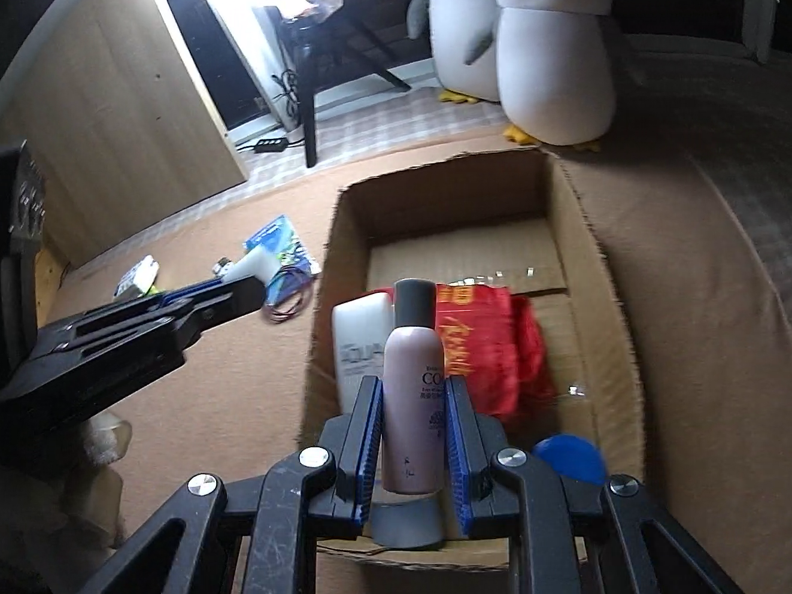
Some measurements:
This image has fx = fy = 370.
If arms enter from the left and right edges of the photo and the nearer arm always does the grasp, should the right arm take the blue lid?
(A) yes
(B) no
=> (A)
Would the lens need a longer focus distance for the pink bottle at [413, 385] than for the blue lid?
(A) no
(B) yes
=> (A)
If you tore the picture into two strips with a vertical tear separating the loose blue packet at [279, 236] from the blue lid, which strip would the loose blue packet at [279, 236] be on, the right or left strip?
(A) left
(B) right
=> (A)
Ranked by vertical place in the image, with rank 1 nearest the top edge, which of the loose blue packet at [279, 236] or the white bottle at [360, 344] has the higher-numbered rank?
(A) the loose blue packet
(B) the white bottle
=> (B)
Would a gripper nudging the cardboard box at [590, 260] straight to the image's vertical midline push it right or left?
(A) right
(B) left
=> (B)
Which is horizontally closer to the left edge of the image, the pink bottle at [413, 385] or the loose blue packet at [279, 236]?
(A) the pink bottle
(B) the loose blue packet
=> (B)
